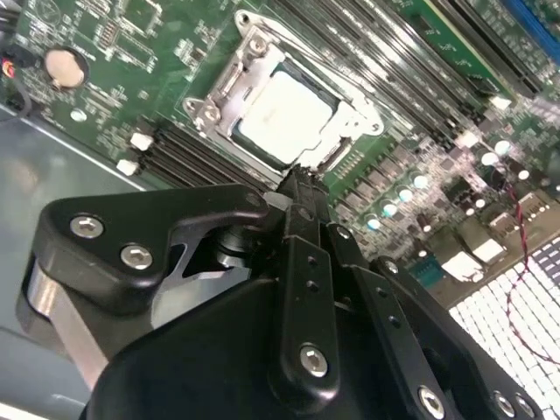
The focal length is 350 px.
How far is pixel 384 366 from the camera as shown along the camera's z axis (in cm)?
7.1

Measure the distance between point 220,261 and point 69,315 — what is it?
0.155 feet

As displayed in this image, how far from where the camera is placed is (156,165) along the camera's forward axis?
22.0cm

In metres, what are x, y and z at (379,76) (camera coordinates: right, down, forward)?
(0.055, -0.072, 0.189)

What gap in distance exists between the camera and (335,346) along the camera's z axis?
0.07m

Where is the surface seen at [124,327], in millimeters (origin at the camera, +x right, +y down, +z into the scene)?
(-29, 23, 66)

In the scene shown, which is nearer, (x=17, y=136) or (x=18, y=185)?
(x=17, y=136)

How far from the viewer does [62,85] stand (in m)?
0.19

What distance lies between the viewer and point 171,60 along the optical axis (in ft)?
0.62

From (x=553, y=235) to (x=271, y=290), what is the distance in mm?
200

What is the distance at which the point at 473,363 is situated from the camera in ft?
0.28

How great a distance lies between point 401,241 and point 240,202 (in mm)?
179

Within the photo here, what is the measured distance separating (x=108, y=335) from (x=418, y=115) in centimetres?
19.1

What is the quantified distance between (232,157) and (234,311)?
0.515 feet

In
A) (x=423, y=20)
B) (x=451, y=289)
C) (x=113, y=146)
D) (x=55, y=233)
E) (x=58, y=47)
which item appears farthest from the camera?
(x=451, y=289)

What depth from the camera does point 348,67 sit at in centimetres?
18.7

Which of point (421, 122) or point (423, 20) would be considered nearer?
point (423, 20)

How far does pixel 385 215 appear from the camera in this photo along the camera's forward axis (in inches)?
9.39

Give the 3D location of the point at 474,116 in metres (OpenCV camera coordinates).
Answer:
(0.107, -0.050, 0.187)

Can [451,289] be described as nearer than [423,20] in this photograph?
No

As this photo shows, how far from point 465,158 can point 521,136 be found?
0.107 ft

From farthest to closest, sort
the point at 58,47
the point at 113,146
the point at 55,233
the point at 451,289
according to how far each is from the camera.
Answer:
the point at 451,289
the point at 113,146
the point at 58,47
the point at 55,233

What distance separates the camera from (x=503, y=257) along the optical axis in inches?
8.63
